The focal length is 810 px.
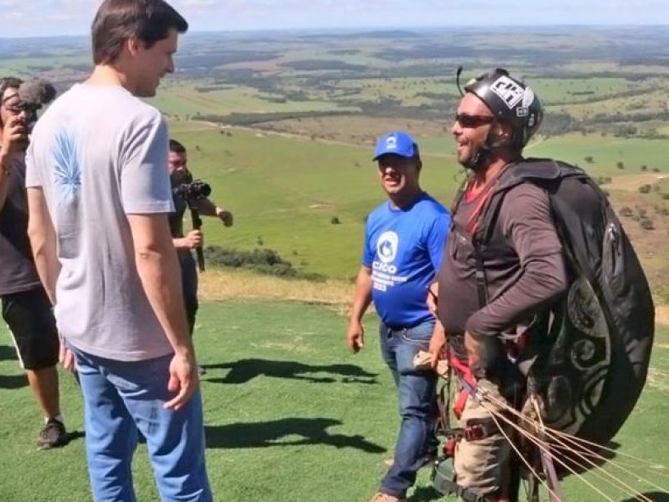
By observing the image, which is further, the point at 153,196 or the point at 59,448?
the point at 59,448

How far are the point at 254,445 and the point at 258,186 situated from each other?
7264cm

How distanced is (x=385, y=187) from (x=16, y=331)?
8.26 feet

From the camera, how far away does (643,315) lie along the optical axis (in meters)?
3.16

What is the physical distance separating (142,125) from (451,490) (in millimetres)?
2175

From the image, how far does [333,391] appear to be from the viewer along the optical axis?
23.3 ft

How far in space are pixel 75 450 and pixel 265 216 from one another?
59.4 metres

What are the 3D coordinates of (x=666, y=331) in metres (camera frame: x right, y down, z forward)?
(5.21, 1.27, 12.80)

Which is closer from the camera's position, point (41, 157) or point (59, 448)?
point (41, 157)

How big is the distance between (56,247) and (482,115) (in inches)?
73.2

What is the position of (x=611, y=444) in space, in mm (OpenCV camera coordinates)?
(2119, 1481, 6218)

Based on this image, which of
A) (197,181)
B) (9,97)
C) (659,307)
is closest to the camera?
(9,97)

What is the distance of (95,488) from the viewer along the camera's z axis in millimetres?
3435

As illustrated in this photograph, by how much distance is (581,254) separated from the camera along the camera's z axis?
120 inches

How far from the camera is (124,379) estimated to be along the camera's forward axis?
3110mm

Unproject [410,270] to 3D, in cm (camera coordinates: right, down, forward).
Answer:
(42, 11, 450)

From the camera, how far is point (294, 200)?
73102 mm

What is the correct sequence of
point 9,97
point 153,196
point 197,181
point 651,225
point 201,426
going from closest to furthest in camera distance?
point 153,196, point 201,426, point 9,97, point 197,181, point 651,225

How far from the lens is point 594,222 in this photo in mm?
3081

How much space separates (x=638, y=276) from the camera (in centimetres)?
312

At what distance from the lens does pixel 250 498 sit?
4840mm

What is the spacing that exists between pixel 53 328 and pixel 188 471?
7.71ft

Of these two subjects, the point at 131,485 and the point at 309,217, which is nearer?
the point at 131,485
